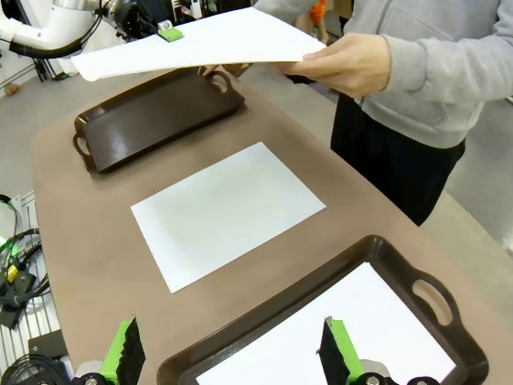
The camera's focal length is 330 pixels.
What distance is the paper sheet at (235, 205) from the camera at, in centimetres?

Estimated at 57.9 centimetres.

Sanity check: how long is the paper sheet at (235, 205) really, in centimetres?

close to 29.1 centimetres

